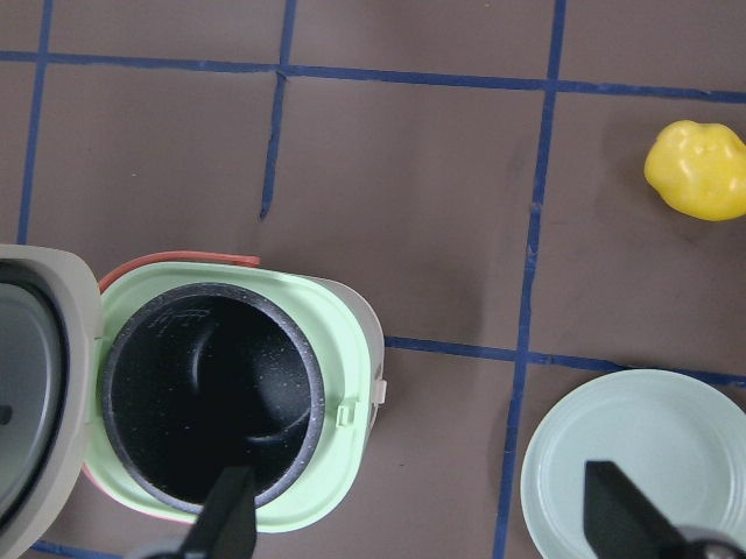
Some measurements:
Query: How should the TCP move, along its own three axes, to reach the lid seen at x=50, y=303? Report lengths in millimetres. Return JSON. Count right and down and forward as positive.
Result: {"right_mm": -195, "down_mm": -28, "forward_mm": 147}
